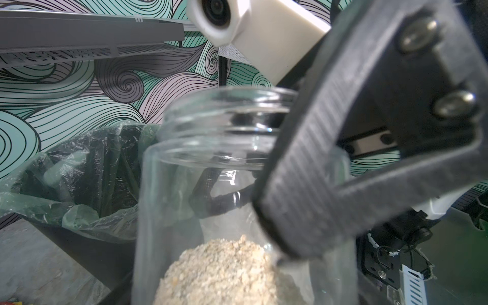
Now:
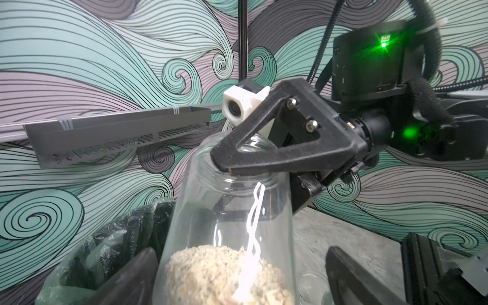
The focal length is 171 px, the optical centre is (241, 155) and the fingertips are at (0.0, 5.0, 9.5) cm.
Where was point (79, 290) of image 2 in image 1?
[36, 199]
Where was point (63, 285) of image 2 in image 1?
[15, 193]
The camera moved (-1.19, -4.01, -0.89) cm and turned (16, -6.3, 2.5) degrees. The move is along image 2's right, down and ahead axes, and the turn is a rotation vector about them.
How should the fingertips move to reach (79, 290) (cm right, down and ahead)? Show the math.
Match in image 1: (36, 199)
Lens distortion: small, but non-square pixels can throw off triangulation
Depth by eye ≈ 20.0 cm
Right of the camera ≈ -19.0 cm
Down from the camera ≈ 14.8 cm
Offset = (right, down, depth) - fingertips = (-19.0, 14.8, 20.0) - (0.0, 5.0, 9.5) = (-19.0, 9.8, 10.5) cm
Would the fingertips close on that exact spot? no
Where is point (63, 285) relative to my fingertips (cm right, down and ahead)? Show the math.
Match in image 1: (15, 193)
Lens distortion: small, but non-square pixels can throw off triangulation
Depth by eye ≈ 20.2 cm
Right of the camera ≈ -21.0 cm
Down from the camera ≈ 14.4 cm
Offset = (right, down, depth) - fingertips = (-21.0, 14.4, 20.2) - (0.0, 5.0, 9.5) = (-21.0, 9.4, 10.7) cm
Would the fingertips close on that exact spot? no
